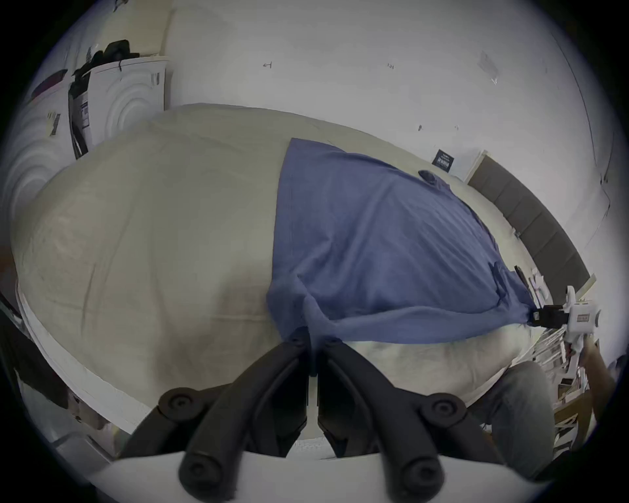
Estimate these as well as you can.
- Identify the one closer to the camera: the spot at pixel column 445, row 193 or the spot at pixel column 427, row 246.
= spot at pixel column 427, row 246
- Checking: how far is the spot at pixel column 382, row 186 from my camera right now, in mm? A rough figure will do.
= 359
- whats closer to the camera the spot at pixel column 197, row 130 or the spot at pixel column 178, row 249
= spot at pixel column 178, row 249
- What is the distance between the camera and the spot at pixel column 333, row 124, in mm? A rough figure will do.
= 840
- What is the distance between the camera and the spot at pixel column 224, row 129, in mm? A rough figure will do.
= 398
